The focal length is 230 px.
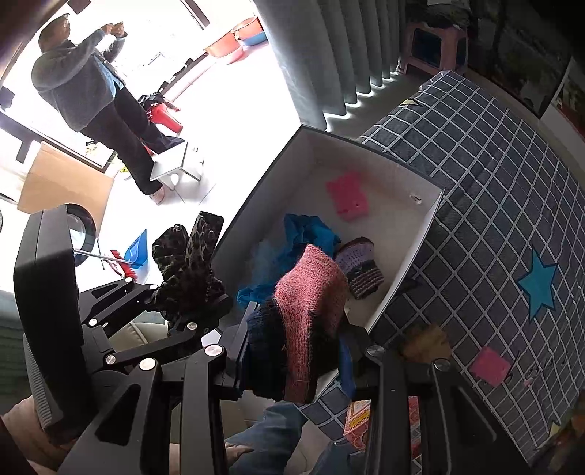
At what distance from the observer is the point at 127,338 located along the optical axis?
512 mm

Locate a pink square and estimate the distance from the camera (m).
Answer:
(347, 196), 0.311 m

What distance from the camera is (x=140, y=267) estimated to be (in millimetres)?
1169

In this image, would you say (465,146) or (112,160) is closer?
(465,146)

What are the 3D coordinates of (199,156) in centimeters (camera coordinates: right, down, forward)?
(-56.8, -55.4, 118.2)

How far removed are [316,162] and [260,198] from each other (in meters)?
0.129

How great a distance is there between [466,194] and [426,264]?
139mm

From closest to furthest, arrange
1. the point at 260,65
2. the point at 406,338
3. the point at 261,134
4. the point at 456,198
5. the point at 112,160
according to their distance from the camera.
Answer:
the point at 406,338, the point at 456,198, the point at 261,134, the point at 260,65, the point at 112,160

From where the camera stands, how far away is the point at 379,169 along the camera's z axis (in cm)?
26.4

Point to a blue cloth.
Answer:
[311, 234]

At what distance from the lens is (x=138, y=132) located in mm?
951

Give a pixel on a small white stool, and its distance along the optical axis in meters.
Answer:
[176, 164], 1.023 meters

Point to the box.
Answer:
[413, 234]

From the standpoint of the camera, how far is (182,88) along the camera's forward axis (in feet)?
4.950

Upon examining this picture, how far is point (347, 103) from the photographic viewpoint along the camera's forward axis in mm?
983

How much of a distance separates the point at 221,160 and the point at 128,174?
3.493ft

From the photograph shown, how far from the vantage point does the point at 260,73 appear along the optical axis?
1.283 m

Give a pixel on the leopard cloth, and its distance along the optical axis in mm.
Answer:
(187,263), 147 mm

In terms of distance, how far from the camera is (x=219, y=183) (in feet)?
3.660

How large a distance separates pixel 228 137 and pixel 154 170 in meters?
0.491

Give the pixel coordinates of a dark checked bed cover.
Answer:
(494, 205)

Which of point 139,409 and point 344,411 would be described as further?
point 344,411

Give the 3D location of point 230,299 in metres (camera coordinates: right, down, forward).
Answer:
(-0.050, 0.039, 0.170)
